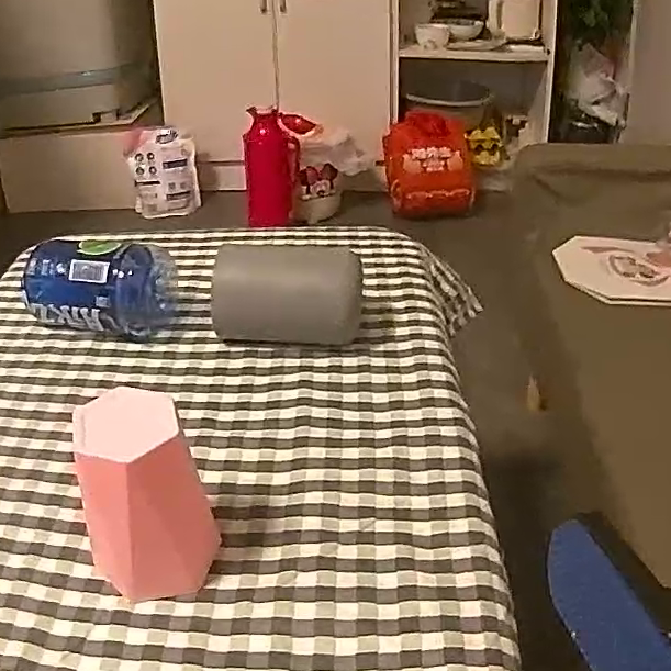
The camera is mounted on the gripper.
Where along the depth axis is the red flask located at (268,148), counting from the camera?
1659 millimeters
Tell me how long the grey cylinder is, end to end.
103 millimeters
Would the grey cylinder make it through a 30 millimeters-wide passage? (yes/no)
No
What does the blue bottle measure across?
70 millimeters
How long is the blue bottle please?
123 millimeters
